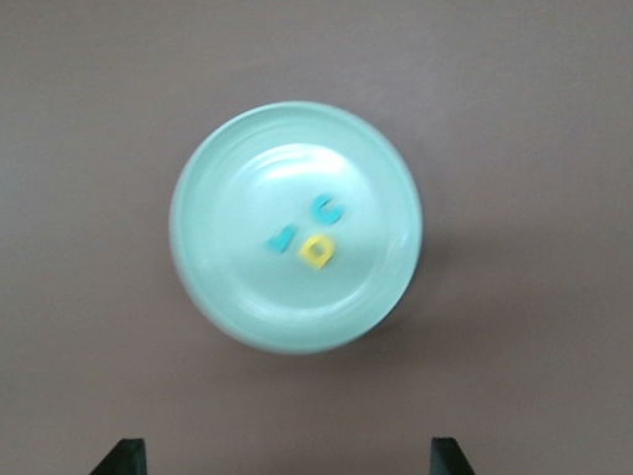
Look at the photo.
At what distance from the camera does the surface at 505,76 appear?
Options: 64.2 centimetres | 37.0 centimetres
37.0 centimetres
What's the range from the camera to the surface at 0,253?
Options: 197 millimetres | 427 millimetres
427 millimetres
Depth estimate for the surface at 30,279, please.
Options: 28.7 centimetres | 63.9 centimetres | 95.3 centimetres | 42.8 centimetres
42.8 centimetres
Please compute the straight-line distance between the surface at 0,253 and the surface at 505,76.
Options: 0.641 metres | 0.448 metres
0.448 metres
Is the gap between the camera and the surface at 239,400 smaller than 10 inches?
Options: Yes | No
No
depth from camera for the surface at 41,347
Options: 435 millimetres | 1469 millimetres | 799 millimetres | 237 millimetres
435 millimetres
